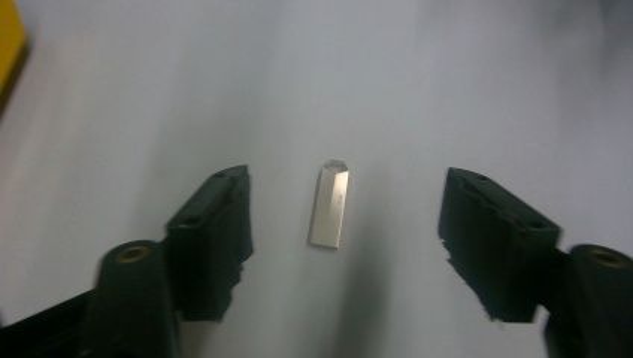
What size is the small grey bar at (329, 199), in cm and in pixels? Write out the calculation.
Physical size ~ 3.9 cm
Edges: (323, 246), (335, 161)
Apparent size = sqrt((335 - 323)**2 + (246 - 161)**2) = 86 px
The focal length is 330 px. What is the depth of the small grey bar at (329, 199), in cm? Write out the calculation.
Depth = focal length * physical size / apparent size = 330 * 3.9 / 86 = 15.0 cm
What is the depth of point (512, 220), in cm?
7.1
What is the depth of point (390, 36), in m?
0.170
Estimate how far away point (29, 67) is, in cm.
16.7
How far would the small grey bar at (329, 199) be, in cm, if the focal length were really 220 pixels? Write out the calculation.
Depth = focal length * physical size / apparent size = 220 * 3.9 / 86 = 10.0 cm
